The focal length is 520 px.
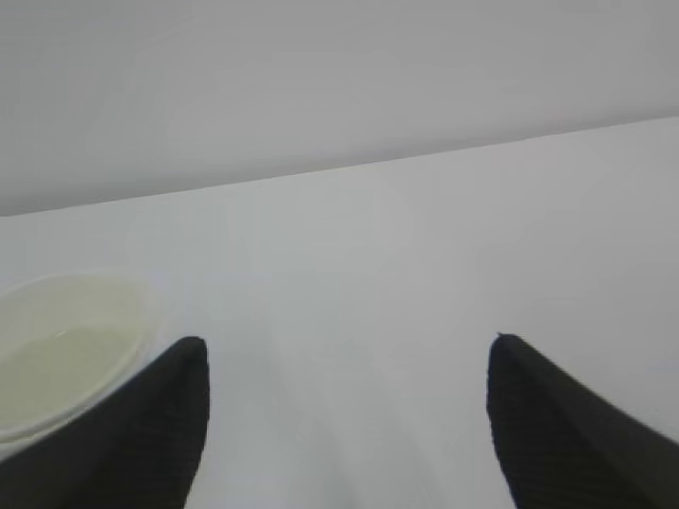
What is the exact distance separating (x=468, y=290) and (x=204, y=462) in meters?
0.184

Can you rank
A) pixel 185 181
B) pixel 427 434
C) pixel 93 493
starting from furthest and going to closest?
pixel 185 181, pixel 427 434, pixel 93 493

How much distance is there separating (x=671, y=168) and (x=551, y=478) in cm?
47.0

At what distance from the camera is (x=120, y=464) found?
74 millimetres

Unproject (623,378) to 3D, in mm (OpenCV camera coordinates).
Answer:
(145, 72, 270)

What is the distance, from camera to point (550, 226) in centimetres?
38.9

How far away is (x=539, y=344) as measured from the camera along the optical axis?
0.291 meters

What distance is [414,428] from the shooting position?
24.8 centimetres

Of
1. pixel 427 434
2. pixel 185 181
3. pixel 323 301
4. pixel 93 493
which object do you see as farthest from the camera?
pixel 185 181

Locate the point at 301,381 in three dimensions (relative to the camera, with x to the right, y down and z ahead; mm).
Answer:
(-20, 75, 272)

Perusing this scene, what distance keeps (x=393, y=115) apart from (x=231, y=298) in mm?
245

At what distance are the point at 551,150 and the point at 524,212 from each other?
12.5cm

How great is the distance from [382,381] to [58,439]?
0.697 ft

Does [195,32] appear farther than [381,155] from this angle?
No

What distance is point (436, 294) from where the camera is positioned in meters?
0.328

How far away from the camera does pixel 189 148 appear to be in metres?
0.443

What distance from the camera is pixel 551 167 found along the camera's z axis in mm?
469

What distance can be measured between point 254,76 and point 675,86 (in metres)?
0.445

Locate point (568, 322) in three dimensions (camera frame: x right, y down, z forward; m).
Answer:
(0.133, 0.050, 0.305)

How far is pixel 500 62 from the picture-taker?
0.476m

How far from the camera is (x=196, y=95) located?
1.362 ft

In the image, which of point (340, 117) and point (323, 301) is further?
point (340, 117)

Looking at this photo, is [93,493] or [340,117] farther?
[340,117]
